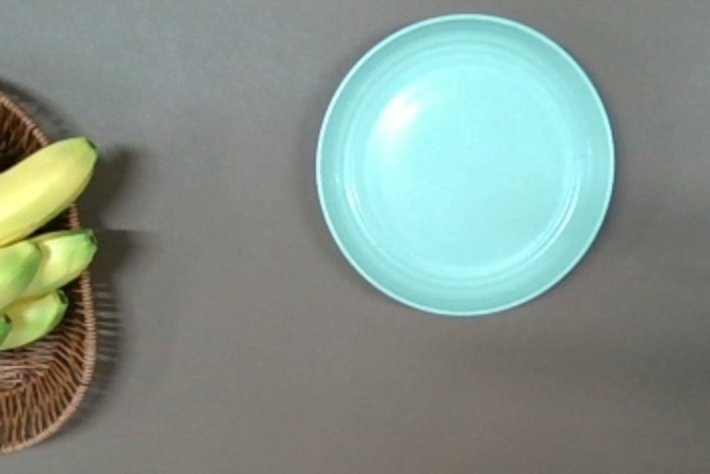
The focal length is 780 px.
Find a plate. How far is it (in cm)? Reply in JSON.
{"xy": [465, 165], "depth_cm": 53.6}
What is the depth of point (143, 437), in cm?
60.1
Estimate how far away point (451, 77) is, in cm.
52.1
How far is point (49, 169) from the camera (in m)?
0.487
